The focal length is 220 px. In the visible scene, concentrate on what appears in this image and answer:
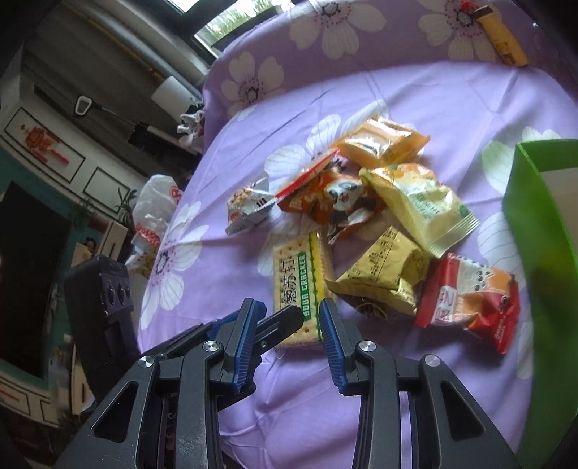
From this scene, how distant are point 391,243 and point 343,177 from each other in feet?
0.276

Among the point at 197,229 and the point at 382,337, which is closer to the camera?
the point at 382,337

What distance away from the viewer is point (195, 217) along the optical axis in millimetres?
365

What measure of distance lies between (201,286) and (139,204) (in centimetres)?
56.6

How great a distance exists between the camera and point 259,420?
15.2cm

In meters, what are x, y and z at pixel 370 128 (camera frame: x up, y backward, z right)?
(0.128, -0.205, 0.090)

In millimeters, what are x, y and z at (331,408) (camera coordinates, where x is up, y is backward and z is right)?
(-122, -134, 33)

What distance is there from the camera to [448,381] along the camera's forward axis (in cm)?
4.9

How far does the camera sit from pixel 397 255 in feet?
0.398

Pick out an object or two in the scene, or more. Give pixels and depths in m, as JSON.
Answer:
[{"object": "gold packet", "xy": [383, 274], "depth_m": 0.124}, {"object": "soda cracker pack", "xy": [296, 274], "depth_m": 0.193}, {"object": "orange packet", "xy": [383, 143], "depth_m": 0.188}, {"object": "yellow-green bag", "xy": [423, 206], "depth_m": 0.137}, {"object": "panda packet", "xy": [336, 202], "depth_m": 0.172}, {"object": "red packet", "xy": [470, 299], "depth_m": 0.108}]

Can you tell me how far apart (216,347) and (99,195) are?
241.3 centimetres

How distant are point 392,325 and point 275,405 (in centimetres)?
11.6

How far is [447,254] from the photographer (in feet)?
0.442

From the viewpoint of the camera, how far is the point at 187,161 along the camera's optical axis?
1216 mm

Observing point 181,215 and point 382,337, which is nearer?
point 382,337

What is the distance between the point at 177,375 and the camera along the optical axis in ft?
0.200

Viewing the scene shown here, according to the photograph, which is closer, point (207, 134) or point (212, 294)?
point (212, 294)

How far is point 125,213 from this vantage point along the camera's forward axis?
175.8cm
